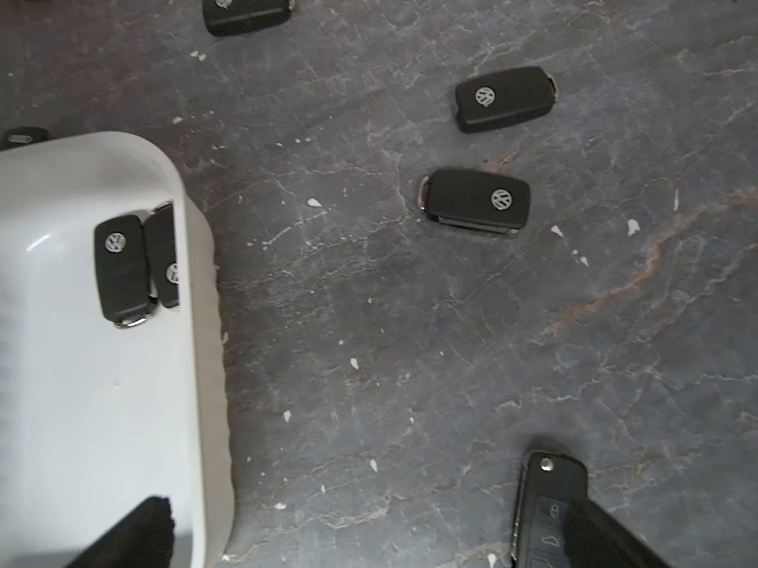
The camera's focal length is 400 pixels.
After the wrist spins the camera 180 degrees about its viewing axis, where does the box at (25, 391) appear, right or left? right
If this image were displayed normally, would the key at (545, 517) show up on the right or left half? right
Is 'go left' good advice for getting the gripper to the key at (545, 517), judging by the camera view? no
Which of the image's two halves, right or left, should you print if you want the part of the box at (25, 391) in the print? left
